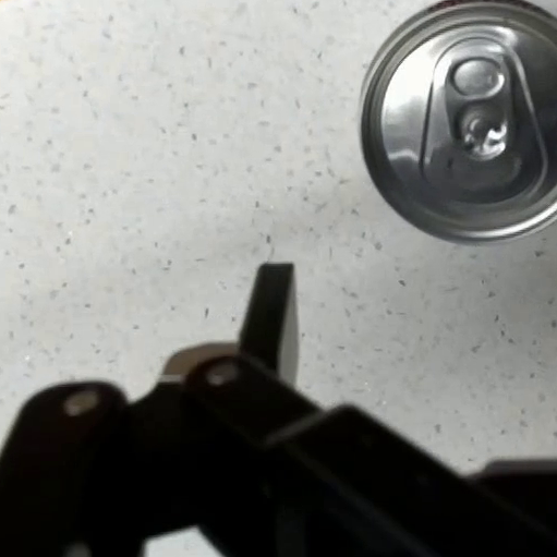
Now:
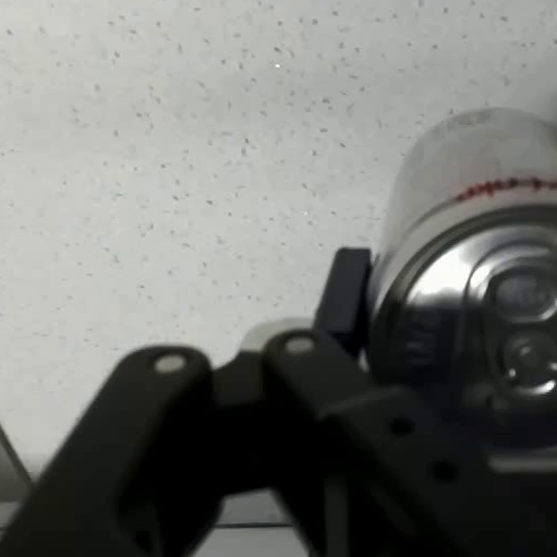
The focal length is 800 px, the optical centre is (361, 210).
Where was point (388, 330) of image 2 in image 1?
moved
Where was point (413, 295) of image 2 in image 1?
moved
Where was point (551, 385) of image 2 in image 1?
moved
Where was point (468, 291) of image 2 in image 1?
moved
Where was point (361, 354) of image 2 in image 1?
moved
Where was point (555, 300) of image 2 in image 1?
moved
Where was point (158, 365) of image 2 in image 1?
on the gripper
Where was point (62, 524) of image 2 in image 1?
on the gripper
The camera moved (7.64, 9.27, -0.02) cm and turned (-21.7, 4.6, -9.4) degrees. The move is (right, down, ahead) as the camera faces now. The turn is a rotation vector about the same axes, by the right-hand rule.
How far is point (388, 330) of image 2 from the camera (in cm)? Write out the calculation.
Same point in image 1: it moved, so can't triangulate
Estimated depth ~ 13.4 cm
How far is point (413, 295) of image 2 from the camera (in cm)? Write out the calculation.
Same point in image 1: it moved, so can't triangulate
Estimated depth ~ 13.2 cm
